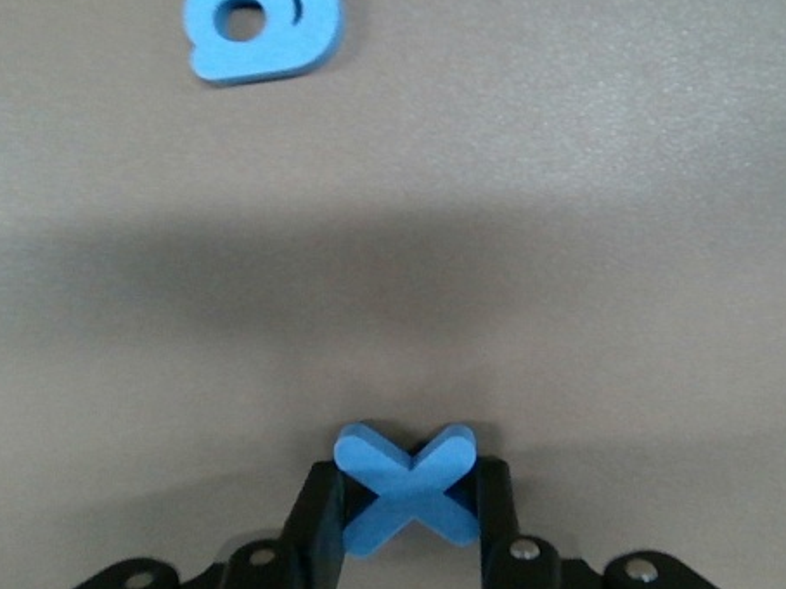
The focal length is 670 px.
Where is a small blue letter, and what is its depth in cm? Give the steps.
Pixel: (302, 7)
Opposite edges: (186, 29), (341, 9)
Size in the image = √((341 − 186)² + (29 − 9)²) = 156 px
Real size ≈ 3.3 cm
Distance = focal length × real size / size in the image = 670 × 3.3 / 156 = 14.2 cm
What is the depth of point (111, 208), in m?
0.152
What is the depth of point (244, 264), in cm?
15.3
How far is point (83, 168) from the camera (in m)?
0.152
